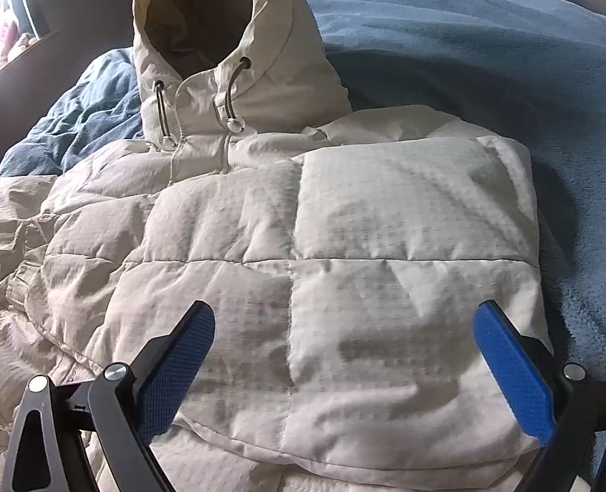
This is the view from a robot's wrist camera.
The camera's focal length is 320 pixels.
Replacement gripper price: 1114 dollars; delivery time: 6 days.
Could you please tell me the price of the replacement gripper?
1114 dollars
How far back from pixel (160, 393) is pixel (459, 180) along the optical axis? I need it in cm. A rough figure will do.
9
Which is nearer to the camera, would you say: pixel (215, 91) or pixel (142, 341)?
pixel (142, 341)
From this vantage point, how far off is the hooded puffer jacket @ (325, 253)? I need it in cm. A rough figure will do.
16
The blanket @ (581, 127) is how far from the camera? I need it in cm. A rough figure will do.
20
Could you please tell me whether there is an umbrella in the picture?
No, there is no umbrella in the picture.
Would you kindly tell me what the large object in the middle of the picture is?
A hooded puffer jacket
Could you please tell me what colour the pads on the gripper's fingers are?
Blue
